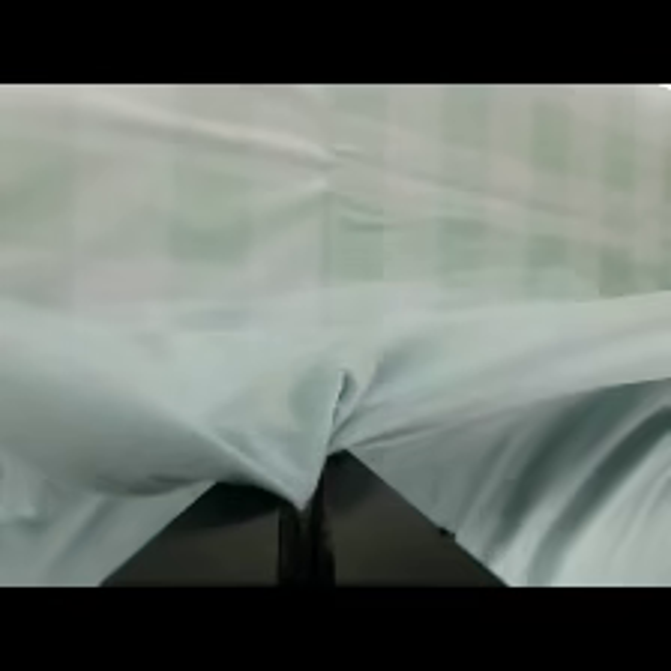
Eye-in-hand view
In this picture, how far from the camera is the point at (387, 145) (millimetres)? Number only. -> 361
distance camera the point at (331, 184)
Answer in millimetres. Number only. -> 341
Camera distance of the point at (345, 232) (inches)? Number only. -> 13.6
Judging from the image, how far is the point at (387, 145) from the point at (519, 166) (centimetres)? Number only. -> 10.3
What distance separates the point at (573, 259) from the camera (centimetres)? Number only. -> 45.4
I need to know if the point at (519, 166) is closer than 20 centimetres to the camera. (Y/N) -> N
